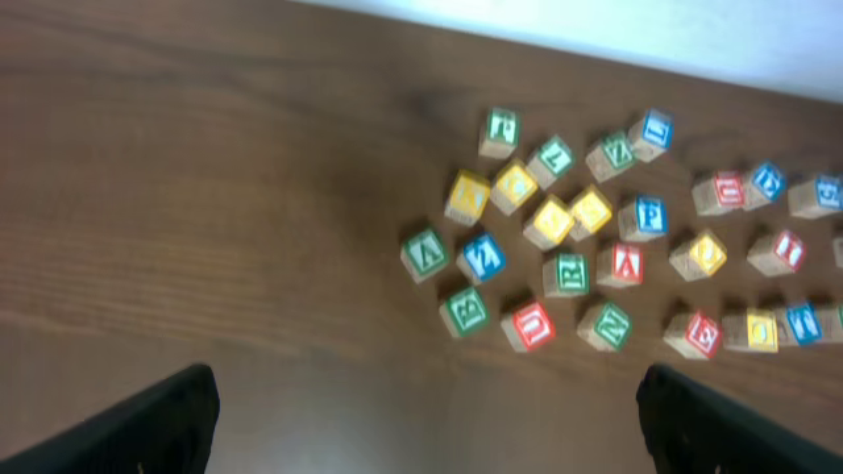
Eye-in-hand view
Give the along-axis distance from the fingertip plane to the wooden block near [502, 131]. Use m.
I'd say 0.335 m.

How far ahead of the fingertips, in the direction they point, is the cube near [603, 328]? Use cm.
Estimated 22.4 cm.

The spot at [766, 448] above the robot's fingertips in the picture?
No.

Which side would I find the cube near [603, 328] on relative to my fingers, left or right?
Going by the photo, right.

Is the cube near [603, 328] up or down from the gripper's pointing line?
Move the gripper down.

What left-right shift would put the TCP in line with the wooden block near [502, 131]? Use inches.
2.9 in to the right.

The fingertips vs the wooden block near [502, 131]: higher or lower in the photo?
The fingertips are lower in the photo.

